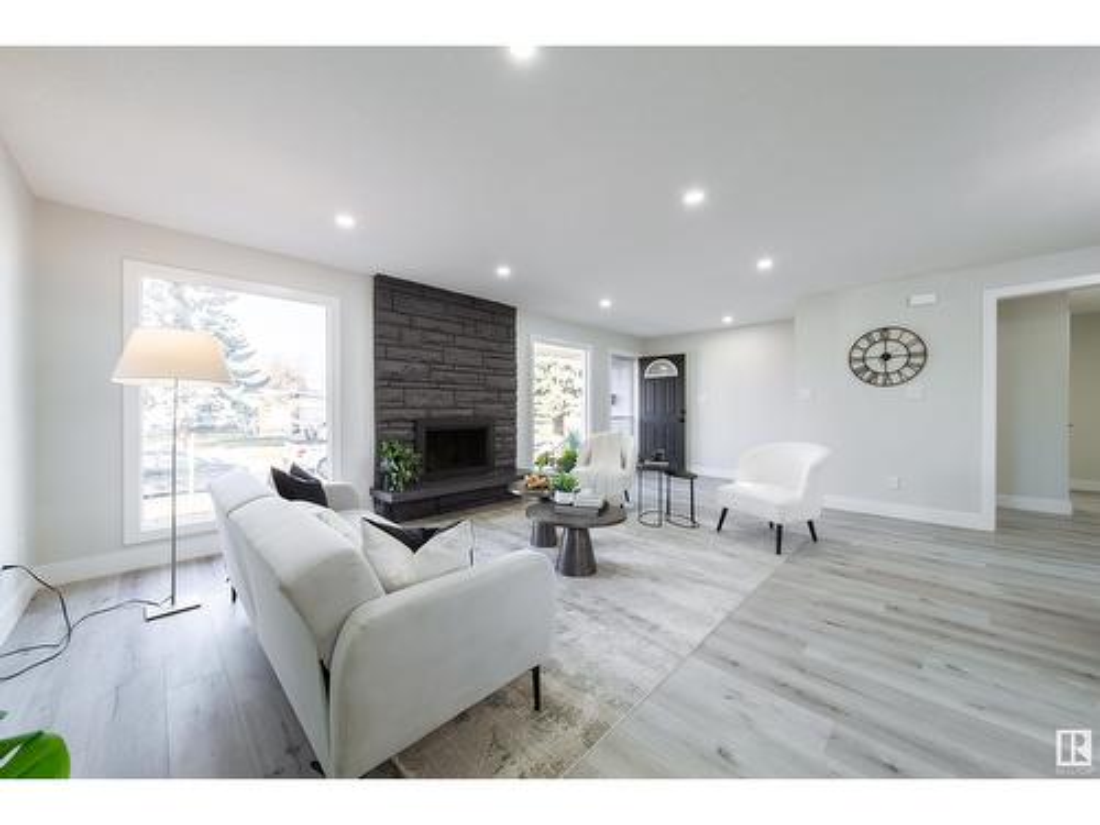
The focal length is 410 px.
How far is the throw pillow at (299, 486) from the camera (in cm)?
246.7
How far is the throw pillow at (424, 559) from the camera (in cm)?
136.1
